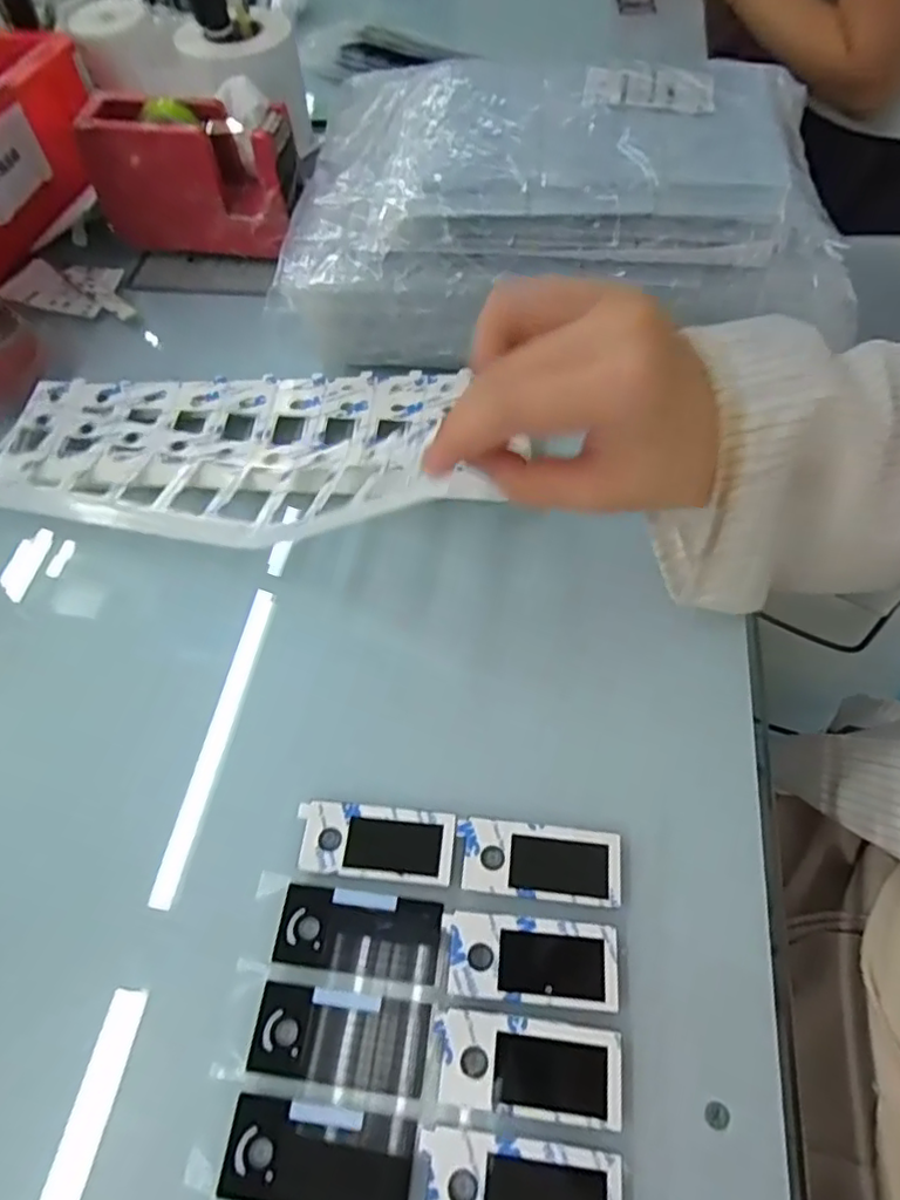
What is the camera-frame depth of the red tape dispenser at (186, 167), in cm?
45.6
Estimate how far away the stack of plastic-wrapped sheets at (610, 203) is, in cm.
40.0
